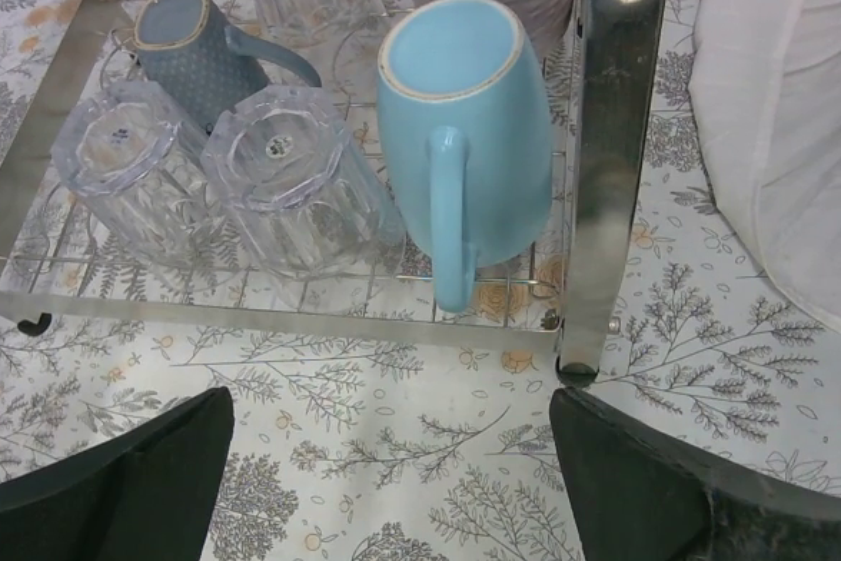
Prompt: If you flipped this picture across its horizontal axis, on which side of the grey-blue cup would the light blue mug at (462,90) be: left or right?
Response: right

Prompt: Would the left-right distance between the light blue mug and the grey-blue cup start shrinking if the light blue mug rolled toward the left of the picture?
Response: yes

